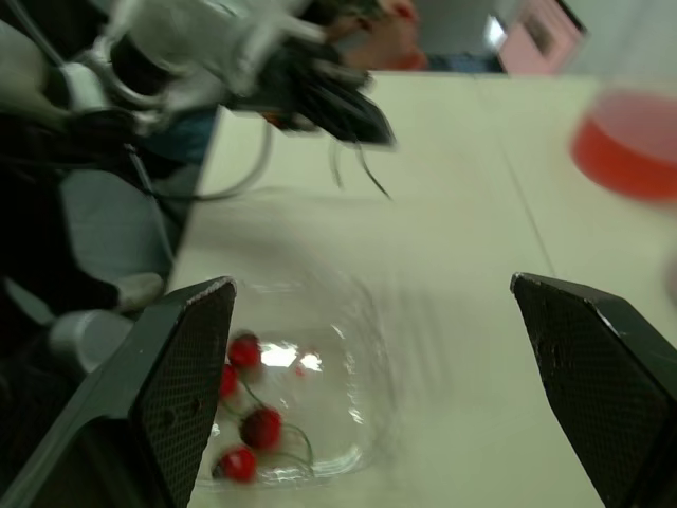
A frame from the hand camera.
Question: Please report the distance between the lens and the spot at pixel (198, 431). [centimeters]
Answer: 7.5 cm

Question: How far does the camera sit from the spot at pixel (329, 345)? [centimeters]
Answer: 36.7 cm

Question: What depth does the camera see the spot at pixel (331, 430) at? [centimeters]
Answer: 32.2 cm

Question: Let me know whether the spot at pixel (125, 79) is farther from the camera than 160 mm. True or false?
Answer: true

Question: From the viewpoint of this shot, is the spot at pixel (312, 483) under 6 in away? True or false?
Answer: false

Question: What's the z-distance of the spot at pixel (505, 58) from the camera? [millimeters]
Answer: 1059 mm

